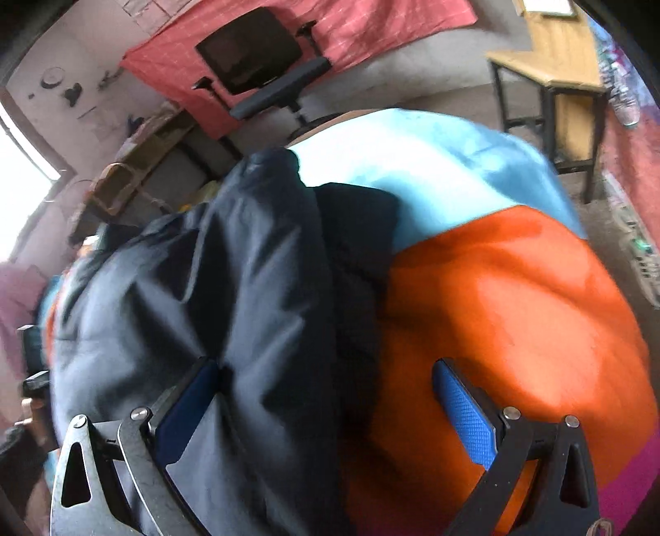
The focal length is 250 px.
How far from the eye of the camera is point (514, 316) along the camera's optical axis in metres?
0.094

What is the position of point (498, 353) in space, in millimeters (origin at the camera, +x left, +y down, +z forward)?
(-77, 29, 91)

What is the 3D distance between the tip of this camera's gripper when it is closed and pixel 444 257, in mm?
85

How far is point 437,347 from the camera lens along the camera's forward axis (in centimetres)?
10.9

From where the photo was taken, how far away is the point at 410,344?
0.116 meters

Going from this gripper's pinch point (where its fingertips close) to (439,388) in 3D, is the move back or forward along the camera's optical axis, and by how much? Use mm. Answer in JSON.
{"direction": "back", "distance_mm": 34}

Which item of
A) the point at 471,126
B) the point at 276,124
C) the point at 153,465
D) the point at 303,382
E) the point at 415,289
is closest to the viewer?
the point at 153,465

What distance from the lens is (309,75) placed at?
2.560ft

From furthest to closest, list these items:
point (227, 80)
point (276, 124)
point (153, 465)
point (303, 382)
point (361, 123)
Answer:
1. point (276, 124)
2. point (227, 80)
3. point (361, 123)
4. point (303, 382)
5. point (153, 465)

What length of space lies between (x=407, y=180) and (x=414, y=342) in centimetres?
12.1

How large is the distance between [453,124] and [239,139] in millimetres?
1765

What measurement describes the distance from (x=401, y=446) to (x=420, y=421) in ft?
0.045

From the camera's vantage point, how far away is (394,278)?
0.446ft

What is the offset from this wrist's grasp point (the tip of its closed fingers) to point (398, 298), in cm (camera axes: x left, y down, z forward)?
(-3.7, -3.0, 0.1)

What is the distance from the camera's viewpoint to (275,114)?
1.366 metres

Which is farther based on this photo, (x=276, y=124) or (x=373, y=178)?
(x=276, y=124)

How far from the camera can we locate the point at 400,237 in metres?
0.155

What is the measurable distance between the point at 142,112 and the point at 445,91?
1967mm

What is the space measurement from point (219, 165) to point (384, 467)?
2057 millimetres

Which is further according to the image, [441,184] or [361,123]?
[361,123]

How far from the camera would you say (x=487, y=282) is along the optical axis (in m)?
0.110

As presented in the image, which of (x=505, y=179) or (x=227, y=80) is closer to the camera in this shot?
(x=505, y=179)

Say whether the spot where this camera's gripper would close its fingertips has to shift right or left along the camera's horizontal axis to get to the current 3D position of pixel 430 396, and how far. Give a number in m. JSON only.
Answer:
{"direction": "right", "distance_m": 0.046}

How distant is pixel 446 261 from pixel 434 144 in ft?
0.388

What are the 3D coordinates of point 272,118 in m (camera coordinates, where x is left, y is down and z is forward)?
(0.345, -1.111, 1.388)

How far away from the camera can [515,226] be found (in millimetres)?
116

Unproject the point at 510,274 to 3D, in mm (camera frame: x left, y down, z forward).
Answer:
(-95, -6, 105)
